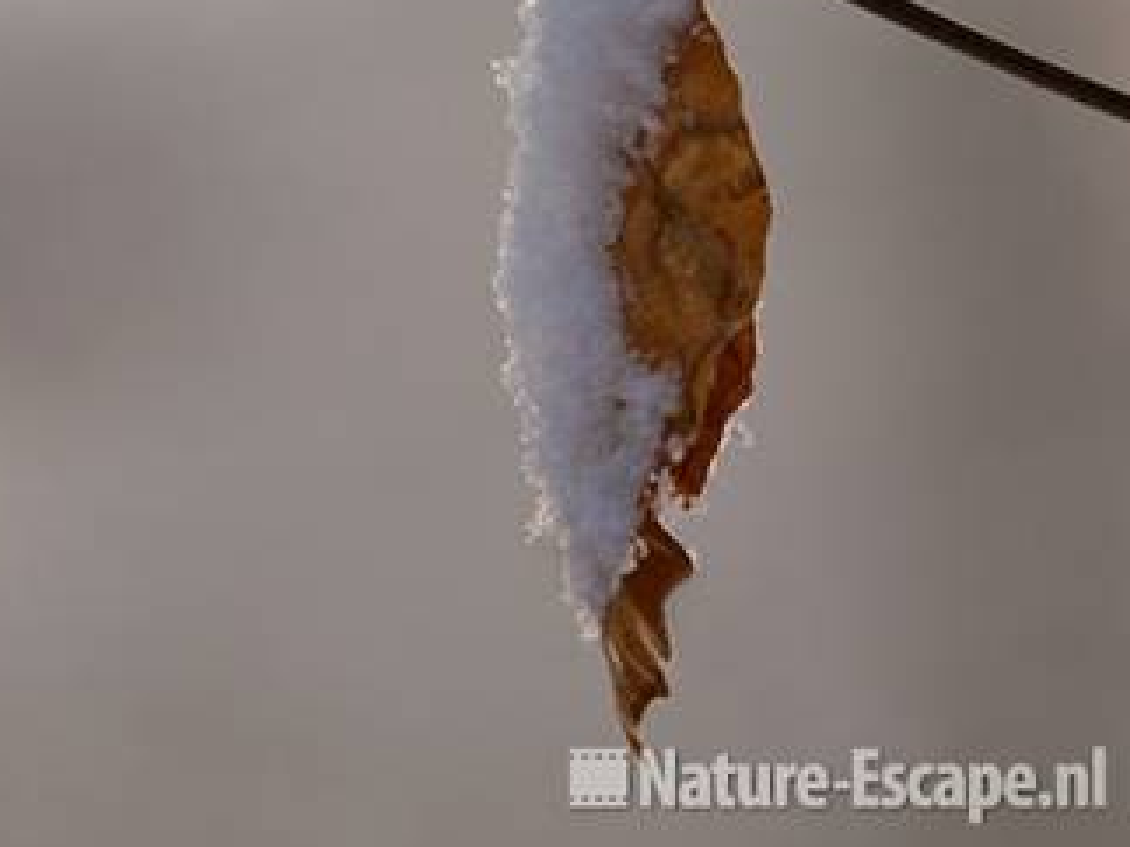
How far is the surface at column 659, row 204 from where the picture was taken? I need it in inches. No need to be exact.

10

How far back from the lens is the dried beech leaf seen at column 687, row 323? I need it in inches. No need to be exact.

10

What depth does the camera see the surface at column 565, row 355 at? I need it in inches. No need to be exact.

11

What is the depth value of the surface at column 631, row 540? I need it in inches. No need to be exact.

10

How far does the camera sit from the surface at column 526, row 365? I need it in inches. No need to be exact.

11

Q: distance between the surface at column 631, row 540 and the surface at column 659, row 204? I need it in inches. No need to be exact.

1

